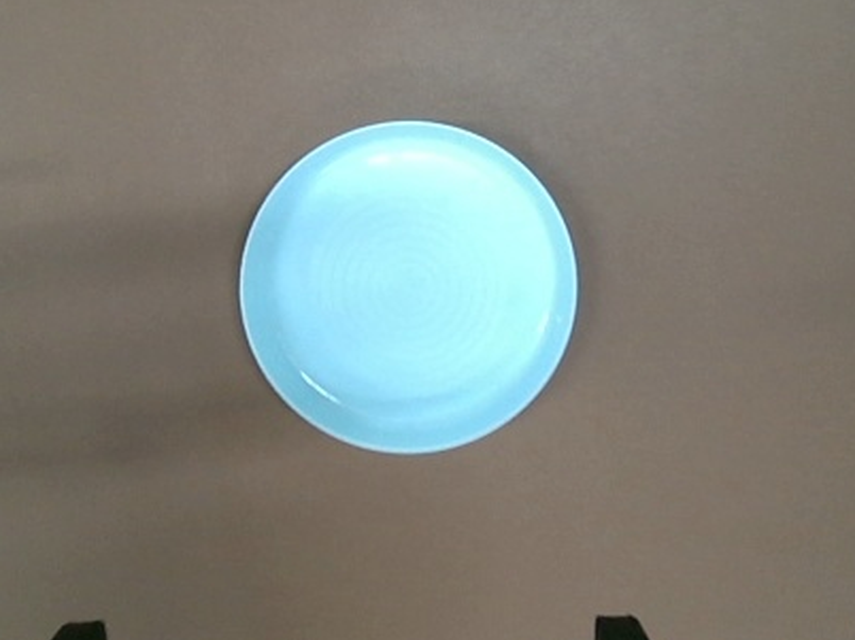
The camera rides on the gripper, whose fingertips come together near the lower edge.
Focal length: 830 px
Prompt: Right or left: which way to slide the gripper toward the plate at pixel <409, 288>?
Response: right

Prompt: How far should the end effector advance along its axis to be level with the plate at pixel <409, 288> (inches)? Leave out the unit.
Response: 12.3

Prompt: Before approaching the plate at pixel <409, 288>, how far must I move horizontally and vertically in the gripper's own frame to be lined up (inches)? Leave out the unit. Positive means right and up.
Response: (0.6, 2.0)

